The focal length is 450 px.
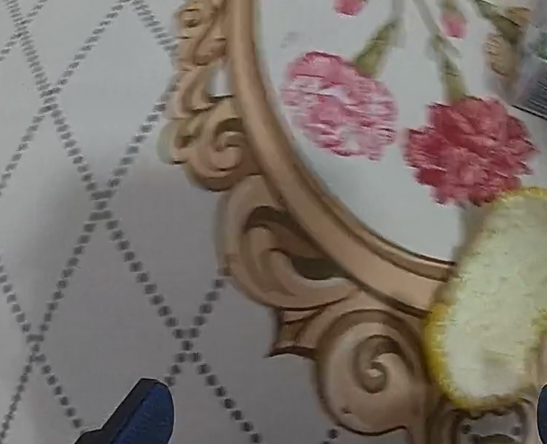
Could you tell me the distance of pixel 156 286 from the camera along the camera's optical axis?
15.5 centimetres

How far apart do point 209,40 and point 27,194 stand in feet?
0.324

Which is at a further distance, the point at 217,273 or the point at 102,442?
the point at 217,273

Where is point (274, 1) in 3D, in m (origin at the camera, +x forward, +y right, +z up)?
(0.175, -0.003, 0.093)

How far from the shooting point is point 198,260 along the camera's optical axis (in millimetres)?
154

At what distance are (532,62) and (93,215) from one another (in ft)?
0.549

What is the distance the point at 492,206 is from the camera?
131 mm

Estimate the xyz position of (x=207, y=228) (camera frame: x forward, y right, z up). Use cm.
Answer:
(15.6, -2.3, -0.2)

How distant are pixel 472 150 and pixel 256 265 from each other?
0.283 feet

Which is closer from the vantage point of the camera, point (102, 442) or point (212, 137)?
point (102, 442)

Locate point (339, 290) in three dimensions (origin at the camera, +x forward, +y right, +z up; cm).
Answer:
(14.5, 2.1, -2.2)

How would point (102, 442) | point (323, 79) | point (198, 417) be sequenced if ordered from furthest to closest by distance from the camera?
point (323, 79), point (198, 417), point (102, 442)

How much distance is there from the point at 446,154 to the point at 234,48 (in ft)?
0.304

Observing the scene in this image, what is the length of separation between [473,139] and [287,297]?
3.42 inches

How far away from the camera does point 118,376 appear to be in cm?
15.0

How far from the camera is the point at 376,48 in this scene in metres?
0.163

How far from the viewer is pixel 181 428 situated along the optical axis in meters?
0.142

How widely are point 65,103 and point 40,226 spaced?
54mm

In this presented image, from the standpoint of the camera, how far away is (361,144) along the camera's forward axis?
155mm

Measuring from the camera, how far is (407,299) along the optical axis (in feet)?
0.461

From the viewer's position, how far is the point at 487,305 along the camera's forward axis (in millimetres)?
129

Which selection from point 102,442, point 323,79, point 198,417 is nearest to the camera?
point 102,442
